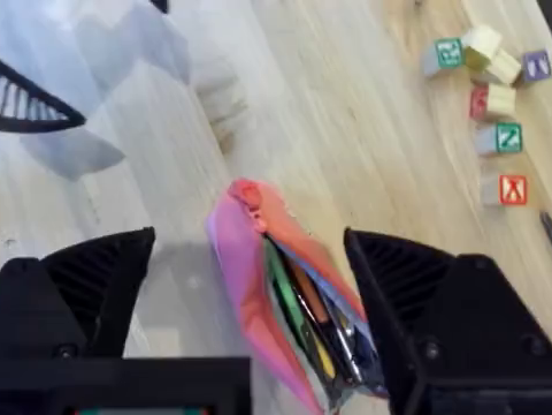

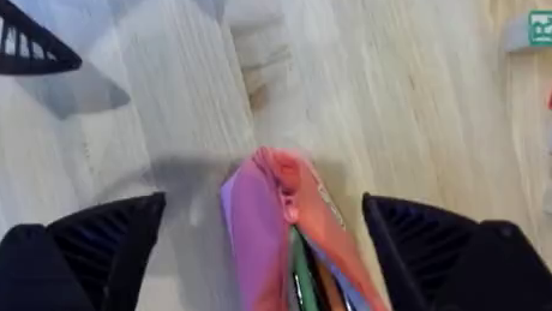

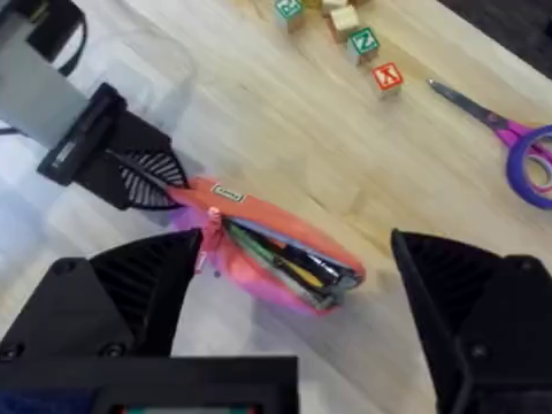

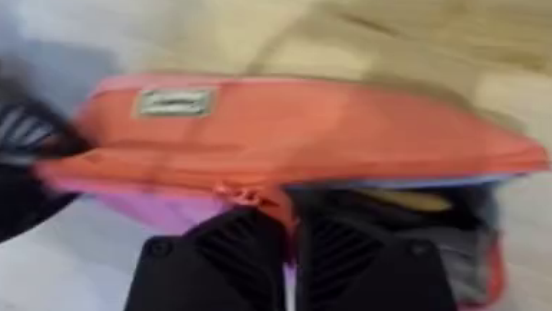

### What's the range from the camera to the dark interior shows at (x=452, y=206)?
27 cm

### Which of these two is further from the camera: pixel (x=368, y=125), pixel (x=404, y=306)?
pixel (x=368, y=125)

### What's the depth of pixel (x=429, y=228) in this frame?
26 cm

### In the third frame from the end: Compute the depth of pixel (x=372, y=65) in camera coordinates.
39 cm

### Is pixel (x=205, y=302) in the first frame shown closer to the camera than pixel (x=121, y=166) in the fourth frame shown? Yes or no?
no

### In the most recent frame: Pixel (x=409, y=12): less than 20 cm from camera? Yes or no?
no

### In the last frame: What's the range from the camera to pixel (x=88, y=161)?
22 cm

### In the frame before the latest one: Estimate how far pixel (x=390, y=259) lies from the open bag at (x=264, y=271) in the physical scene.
16 cm

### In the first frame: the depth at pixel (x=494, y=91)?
45 cm

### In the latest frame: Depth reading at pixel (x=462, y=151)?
21 cm

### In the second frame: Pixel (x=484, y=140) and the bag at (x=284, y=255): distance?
23 cm

